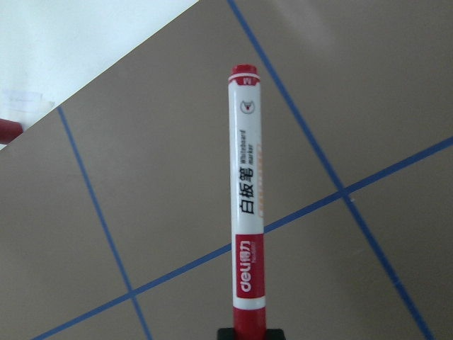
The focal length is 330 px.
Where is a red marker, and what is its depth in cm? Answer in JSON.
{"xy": [244, 91], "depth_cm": 15.3}
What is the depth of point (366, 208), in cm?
43.7
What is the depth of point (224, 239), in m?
0.501
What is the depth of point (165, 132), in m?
0.545
